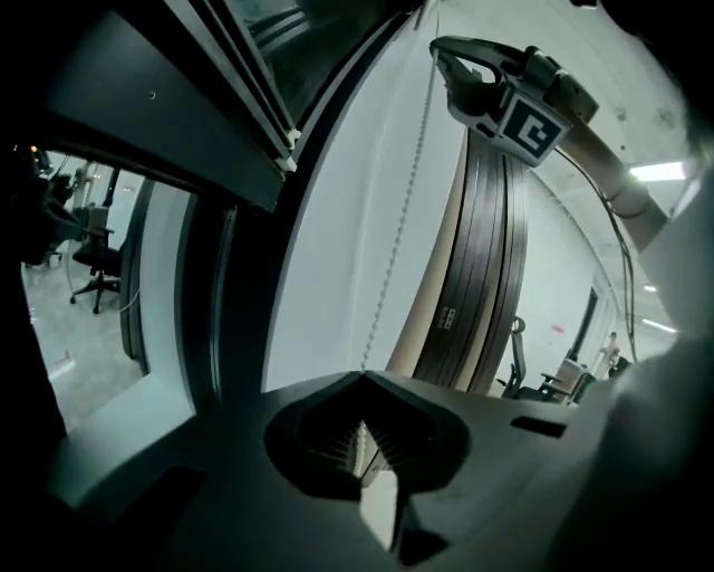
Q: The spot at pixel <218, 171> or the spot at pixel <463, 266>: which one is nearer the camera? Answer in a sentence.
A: In the comparison between the spot at pixel <218, 171> and the spot at pixel <463, 266>, the closer to the camera is the spot at pixel <218, 171>.
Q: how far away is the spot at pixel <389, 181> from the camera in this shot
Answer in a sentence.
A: Judging by eye, the spot at pixel <389, 181> is 27.3 centimetres from the camera.
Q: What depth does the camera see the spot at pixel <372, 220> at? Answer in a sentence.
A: The distance between the lens and the spot at pixel <372, 220> is 28.3 centimetres.
